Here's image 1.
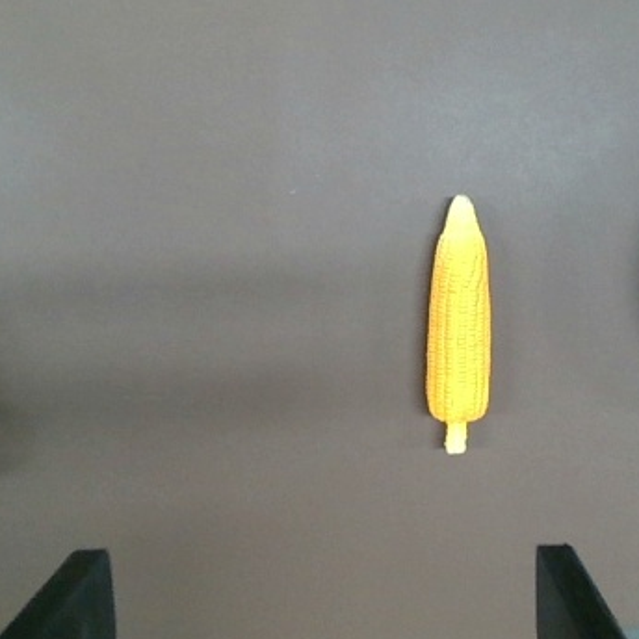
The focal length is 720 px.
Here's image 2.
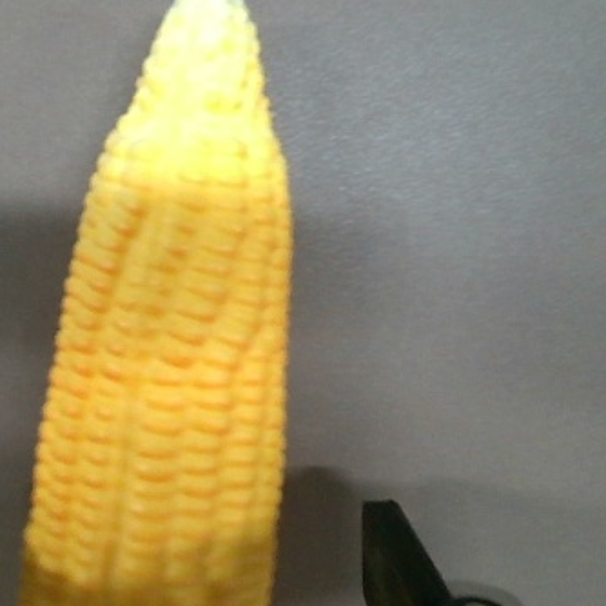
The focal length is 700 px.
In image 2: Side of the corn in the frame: left.
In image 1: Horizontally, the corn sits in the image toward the right.
